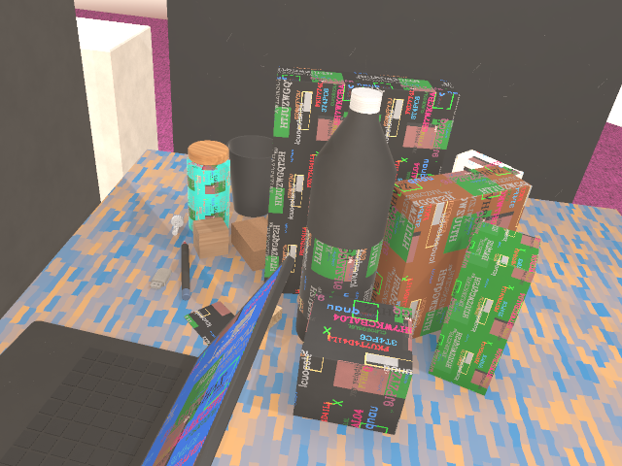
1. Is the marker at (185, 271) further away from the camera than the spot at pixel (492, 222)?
yep
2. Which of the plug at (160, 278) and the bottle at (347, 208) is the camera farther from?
the plug
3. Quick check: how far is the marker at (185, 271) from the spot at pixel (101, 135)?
approximately 1.048 m
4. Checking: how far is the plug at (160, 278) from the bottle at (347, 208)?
approximately 0.315 m
